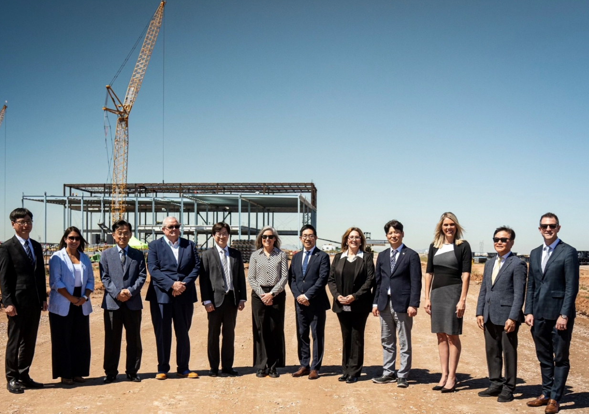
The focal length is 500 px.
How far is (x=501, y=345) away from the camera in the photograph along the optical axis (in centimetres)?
518

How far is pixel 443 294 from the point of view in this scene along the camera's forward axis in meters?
5.39

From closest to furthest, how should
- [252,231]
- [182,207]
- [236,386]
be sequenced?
[236,386]
[182,207]
[252,231]

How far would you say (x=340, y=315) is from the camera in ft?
19.4

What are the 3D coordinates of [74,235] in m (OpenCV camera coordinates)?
(-2.55, 0.33, 5.75)

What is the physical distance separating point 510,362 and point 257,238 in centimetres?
307

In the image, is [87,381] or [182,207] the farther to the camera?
[182,207]

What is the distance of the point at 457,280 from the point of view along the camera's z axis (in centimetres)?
533

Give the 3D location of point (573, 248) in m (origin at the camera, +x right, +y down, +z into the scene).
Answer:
(2.68, 0.40, 4.81)

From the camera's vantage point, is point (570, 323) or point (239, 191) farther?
point (239, 191)

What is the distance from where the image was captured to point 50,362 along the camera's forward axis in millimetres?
6649

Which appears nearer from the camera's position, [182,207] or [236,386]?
[236,386]

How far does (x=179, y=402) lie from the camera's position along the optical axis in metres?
4.89

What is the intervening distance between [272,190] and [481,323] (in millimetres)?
51388

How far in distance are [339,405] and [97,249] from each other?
43.1m

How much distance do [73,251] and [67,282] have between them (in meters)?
0.37

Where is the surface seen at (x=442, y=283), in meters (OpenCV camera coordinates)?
(1.60, 0.83, 5.40)

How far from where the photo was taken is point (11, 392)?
5.21 metres

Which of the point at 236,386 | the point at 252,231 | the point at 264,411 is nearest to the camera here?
the point at 264,411

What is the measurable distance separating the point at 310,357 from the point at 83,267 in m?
3.18

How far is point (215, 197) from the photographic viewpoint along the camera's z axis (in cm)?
4160

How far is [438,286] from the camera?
17.8 feet

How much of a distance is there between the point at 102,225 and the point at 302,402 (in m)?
51.2
